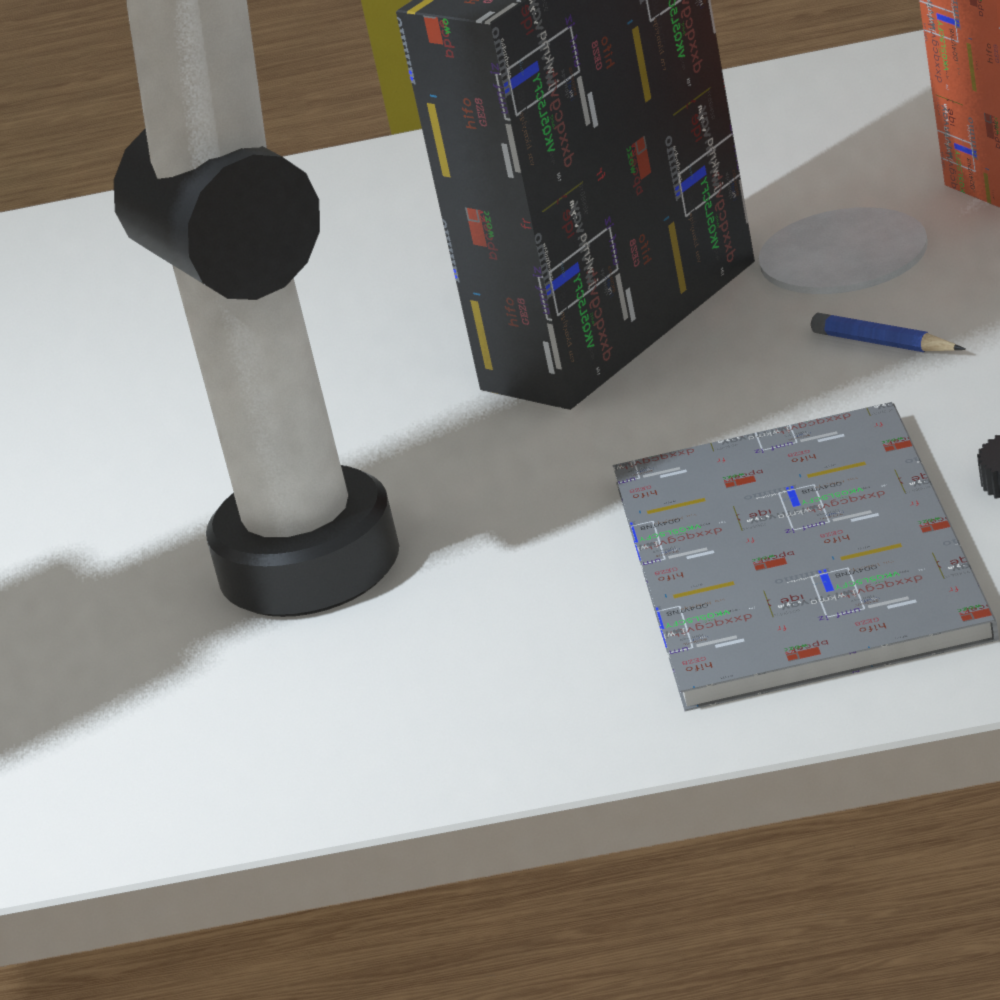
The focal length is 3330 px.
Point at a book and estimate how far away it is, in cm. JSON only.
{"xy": [799, 556], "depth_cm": 149.9}
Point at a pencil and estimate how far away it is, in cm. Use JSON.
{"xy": [879, 333], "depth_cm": 166.8}
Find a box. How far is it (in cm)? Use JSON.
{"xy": [576, 178], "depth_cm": 164.4}
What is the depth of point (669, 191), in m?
1.706
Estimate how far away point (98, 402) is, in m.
1.785
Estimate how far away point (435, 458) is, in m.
1.662
